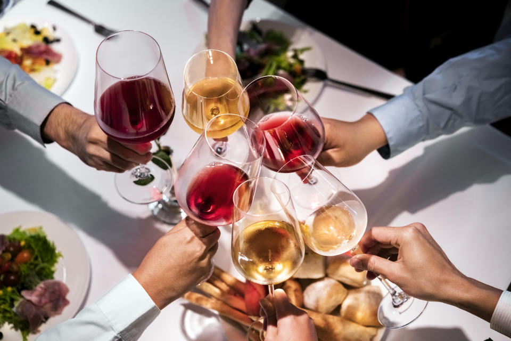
1. Report the longest visible dimension of the fork at (x=325, y=77). Answer in inches. Leave out the unit.
6.5
2. narrower than 8 in, the wine glass at (x=134, y=107)? (yes/no)
yes
3. What's the depth to the prosciutto slice at (x=42, y=302)? Answer in inches. Leave out the unit.
37.1
4. i need the depth for the salad plate at (x=297, y=43)
Answer in inches. Leave out the unit.
47.4
5. How far back from the lens is the fork at (x=325, y=77)? Answer in inches. Leave out the unit.
45.0
